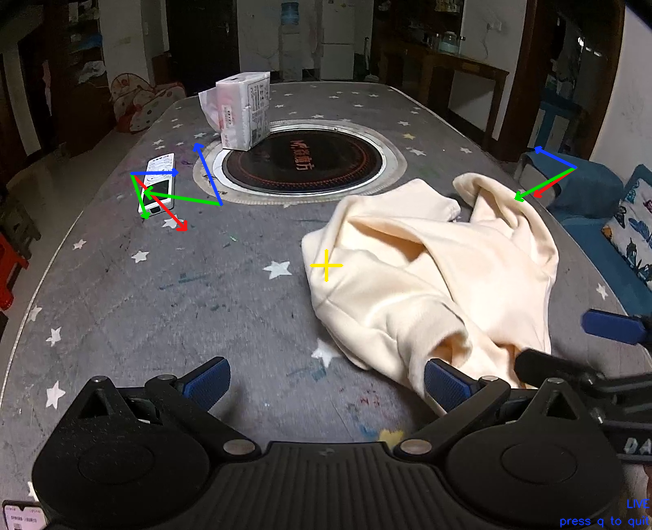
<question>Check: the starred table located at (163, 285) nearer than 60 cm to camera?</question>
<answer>yes</answer>
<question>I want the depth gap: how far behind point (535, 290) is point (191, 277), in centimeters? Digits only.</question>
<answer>3.6</answer>
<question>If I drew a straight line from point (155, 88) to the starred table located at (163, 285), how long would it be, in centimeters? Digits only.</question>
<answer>382.5</answer>
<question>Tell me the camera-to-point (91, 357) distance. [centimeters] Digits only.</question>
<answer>19.2</answer>
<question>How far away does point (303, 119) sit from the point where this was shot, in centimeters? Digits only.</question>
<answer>54.1</answer>
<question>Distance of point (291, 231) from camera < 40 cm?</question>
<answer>yes</answer>
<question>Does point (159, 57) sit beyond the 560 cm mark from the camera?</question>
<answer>no</answer>
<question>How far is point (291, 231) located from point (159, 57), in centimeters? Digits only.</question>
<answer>431.5</answer>
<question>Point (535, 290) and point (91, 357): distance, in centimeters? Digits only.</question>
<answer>38.1</answer>
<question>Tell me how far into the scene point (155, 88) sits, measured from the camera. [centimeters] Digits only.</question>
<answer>258.7</answer>
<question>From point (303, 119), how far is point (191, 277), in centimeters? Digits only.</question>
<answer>44.2</answer>
